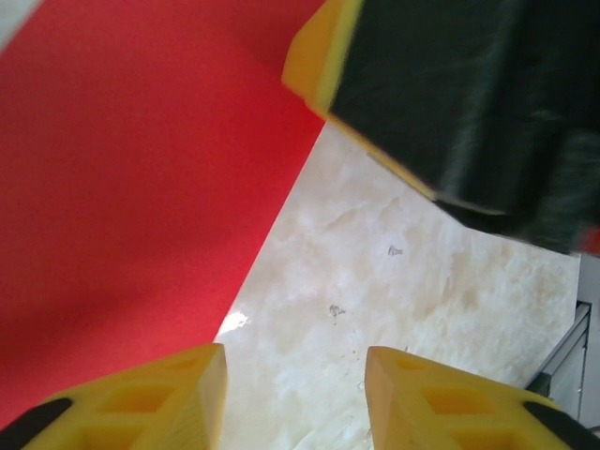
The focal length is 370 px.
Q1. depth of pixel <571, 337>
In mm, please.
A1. 535

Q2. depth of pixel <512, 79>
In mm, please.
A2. 66

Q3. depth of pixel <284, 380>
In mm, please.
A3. 170

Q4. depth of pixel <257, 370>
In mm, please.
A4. 159

